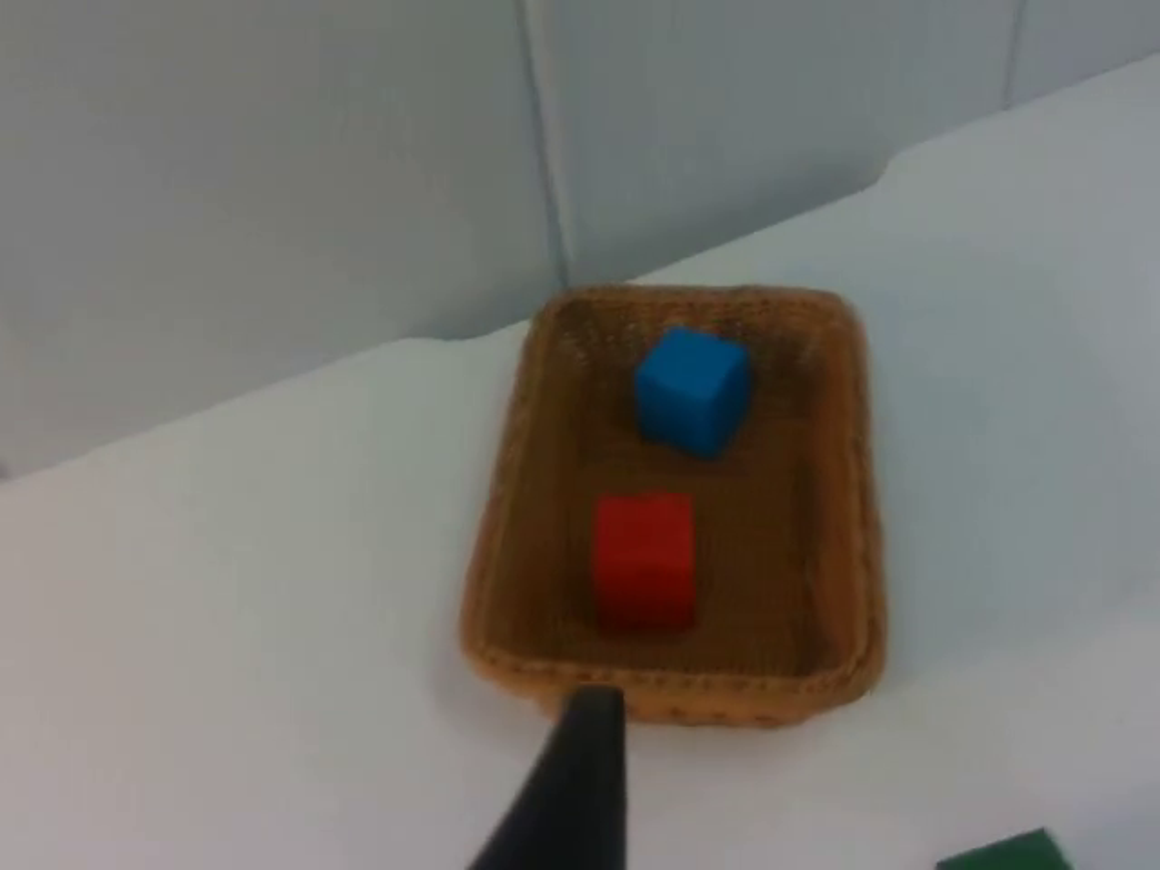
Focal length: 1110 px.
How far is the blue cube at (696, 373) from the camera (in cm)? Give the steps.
True span ≈ 6.7 cm
Edges: (673, 444), (709, 335)
Span in pixels = √((709 − 673)² + (444 − 335)²) = 115 px
Depth = focal length × true span / span in pixels = 1110 × 6.7 / 115 = 64.7 cm
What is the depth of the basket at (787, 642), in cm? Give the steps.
True span ≈ 19.4 cm
Edges: (488, 503), (875, 508)
Span in pixels = √((875 − 488)² + (508 − 503)²) = 387 px
Depth = focal length × true span / span in pixels = 1110 × 19.4 / 387 = 55.6 cm
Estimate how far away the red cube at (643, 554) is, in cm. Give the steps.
True span ≈ 6.7 cm
Edges: (643, 495), (643, 628)
Span in pixels = 628 − 495 = 133 px
Depth = focal length × true span / span in pixels = 1110 × 6.7 / 133 = 55.9 cm
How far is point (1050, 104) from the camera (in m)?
0.911
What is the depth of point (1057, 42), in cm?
89.0
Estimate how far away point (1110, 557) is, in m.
0.593
